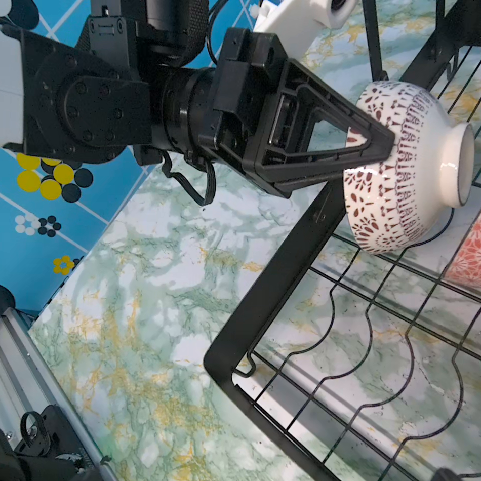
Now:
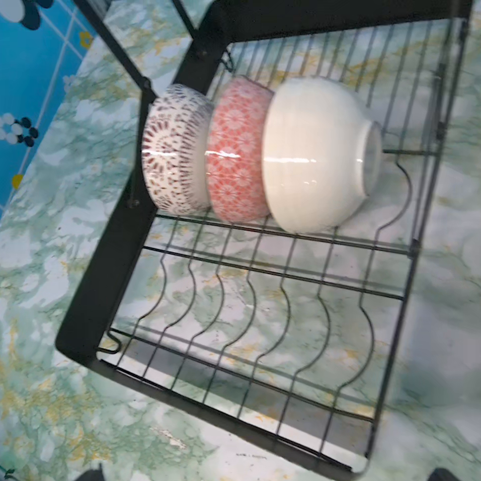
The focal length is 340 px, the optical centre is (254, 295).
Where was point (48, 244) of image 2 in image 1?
[188, 223]
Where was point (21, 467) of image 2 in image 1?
[118, 459]
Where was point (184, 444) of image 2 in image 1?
out of view
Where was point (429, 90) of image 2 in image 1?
out of view
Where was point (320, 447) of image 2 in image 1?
out of view
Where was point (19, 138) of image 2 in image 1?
hidden
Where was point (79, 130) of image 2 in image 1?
hidden
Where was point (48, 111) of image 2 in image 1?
hidden
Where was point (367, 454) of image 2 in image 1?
out of view
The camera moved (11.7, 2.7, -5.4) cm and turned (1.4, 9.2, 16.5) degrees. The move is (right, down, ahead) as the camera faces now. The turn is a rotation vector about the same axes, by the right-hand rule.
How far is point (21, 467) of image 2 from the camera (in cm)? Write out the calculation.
Match in image 1: (118, 459)
Lens distortion: small, but non-square pixels can throw off triangulation
Depth by eye ≈ 37.2 cm
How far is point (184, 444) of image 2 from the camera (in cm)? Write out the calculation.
Match in image 1: out of view, so can't triangulate
Depth by eye ≈ 31.3 cm
